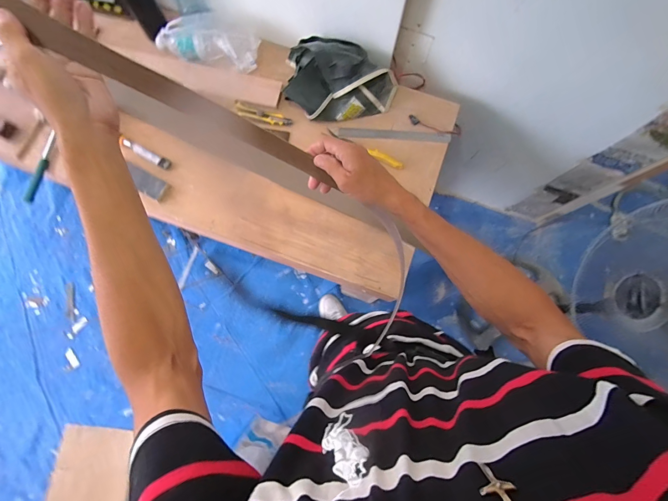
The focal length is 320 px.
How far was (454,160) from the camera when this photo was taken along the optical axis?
133.8 centimetres

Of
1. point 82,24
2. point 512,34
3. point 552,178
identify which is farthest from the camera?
point 552,178

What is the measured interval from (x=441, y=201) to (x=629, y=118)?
773 millimetres

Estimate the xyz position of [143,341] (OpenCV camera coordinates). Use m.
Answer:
(-0.183, 0.088, 0.312)

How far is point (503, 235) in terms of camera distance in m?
1.48

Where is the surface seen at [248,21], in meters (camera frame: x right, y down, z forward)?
(-0.246, -0.660, 0.935)

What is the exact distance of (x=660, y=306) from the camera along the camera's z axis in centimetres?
68.9

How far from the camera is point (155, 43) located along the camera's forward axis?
3.068 ft

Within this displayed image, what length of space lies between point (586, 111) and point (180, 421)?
1.22 meters

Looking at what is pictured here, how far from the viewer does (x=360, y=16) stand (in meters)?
0.80

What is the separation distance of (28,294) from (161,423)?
169.3 cm

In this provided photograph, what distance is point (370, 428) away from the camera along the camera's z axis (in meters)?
0.26

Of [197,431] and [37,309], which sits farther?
[37,309]

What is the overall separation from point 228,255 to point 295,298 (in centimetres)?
35.6

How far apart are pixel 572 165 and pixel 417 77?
0.62m

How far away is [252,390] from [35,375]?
908mm

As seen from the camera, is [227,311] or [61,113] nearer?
[61,113]

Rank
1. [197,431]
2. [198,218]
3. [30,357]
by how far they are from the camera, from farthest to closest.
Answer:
[30,357] → [198,218] → [197,431]

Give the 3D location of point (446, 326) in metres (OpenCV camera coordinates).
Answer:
(0.483, 0.325, 1.391)

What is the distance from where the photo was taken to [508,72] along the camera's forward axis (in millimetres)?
1098

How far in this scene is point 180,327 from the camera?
0.35m

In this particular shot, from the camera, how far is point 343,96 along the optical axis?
87.8 centimetres

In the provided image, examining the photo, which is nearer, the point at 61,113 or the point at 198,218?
the point at 61,113
